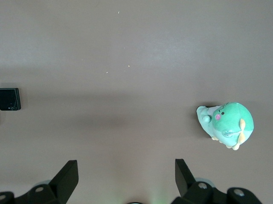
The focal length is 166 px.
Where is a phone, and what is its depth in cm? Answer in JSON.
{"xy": [10, 98], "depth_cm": 60.0}
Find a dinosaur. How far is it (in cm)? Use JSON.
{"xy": [226, 124], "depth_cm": 44.1}
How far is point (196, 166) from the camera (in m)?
0.651
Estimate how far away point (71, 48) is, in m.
0.576
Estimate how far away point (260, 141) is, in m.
0.623
